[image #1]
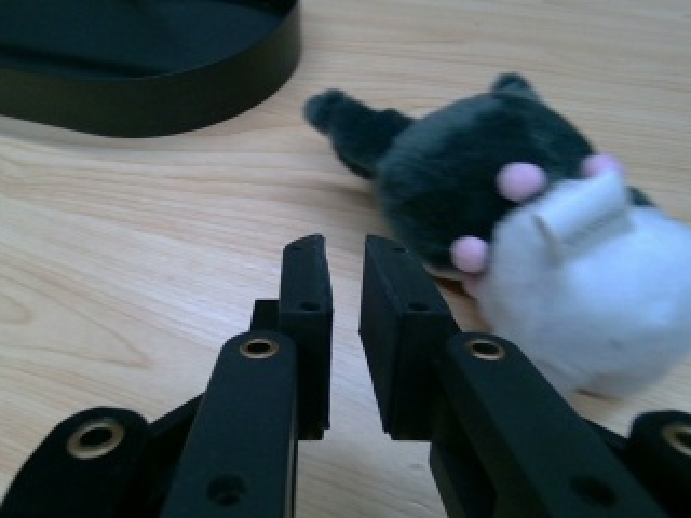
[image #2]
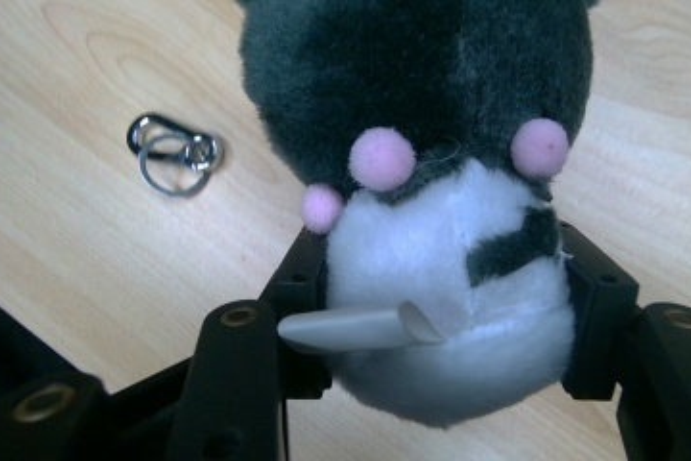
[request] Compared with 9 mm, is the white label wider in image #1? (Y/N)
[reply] Y
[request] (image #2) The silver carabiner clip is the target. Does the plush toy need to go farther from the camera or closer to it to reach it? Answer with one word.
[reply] farther
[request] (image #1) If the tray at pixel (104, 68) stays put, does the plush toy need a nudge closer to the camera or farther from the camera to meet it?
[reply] farther
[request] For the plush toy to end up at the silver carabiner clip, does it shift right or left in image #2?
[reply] left
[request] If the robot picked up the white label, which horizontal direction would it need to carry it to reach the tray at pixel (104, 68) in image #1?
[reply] left
